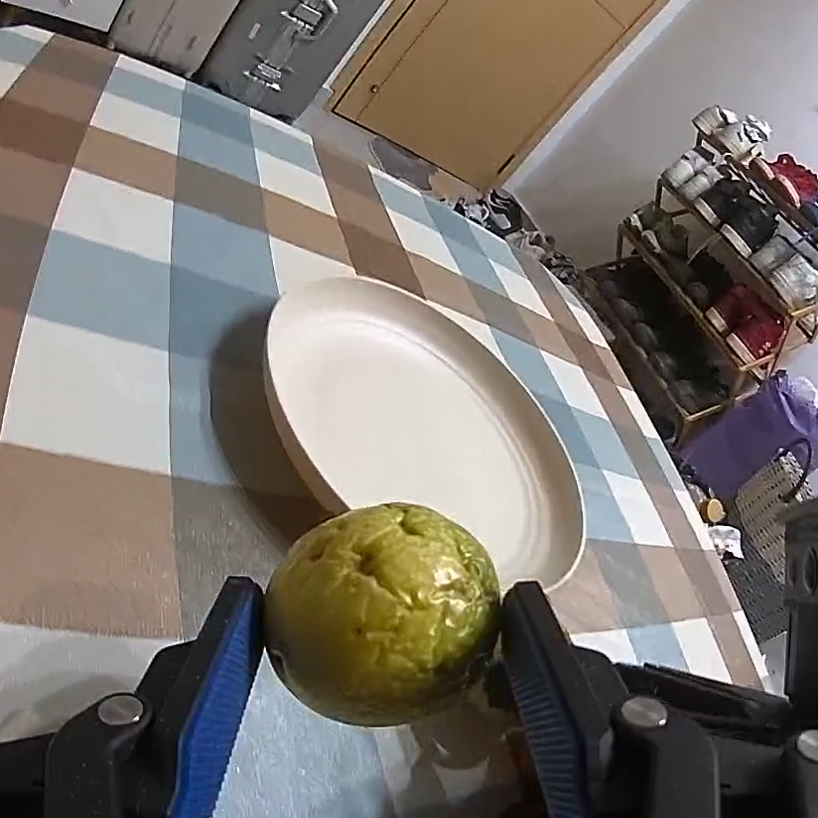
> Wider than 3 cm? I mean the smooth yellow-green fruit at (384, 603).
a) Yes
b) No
a)
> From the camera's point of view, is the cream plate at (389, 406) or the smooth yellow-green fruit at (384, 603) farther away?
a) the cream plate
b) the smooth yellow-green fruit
a)
